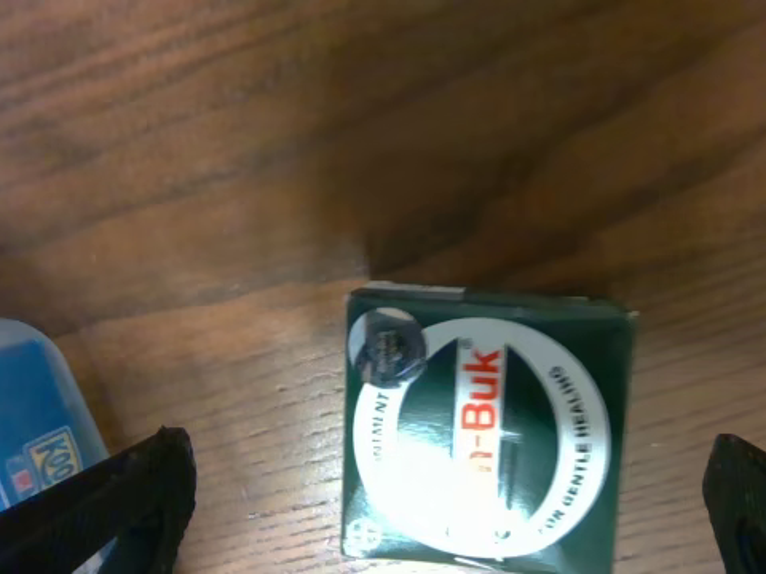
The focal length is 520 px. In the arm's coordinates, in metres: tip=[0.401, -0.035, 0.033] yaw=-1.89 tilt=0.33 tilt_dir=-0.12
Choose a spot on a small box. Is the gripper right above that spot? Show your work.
Small box: pixel (487, 373)
Where the gripper would land: (453, 439)
Gap right in the image ≈ 0.007 m
Gap up in the image ≈ 0.015 m
Image right, in the arm's axes = (cos(yaw), sin(yaw)) = (cos(-1.89), sin(-1.89)) = (-0.314, -0.949)
Image up, in the arm's axes = (-sin(yaw), cos(yaw)) = (0.949, -0.314)
Move = gap right × image right + gap up × image up = 0.007 × (-0.314, -0.949) + 0.015 × (0.949, -0.314) = (0.012, -0.011) m
New position = tip + move = (0.401, -0.035) + (0.012, -0.011) = (0.413, -0.046) m
Length of the move = √(0.012² + (-0.011)²) = 0.016 m
Lined up (within 0.02 m)? 0.016 < 0.02, so yes
